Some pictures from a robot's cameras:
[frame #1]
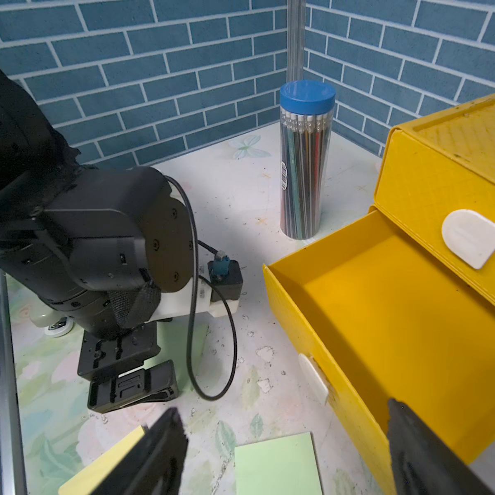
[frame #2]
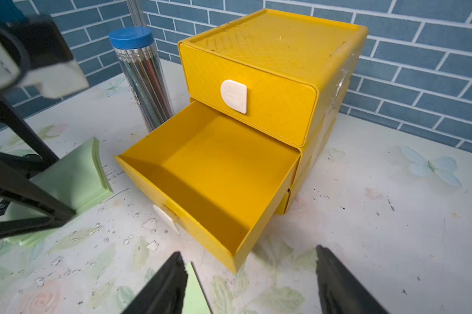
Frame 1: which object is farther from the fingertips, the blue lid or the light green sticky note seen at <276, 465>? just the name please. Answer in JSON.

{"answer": "blue lid"}

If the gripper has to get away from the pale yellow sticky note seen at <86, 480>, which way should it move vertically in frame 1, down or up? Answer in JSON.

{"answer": "up"}

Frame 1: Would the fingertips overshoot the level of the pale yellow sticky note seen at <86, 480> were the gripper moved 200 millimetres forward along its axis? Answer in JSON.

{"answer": true}

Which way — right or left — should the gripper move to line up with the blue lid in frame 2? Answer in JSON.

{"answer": "left"}

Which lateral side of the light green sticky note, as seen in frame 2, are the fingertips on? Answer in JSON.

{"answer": "right"}

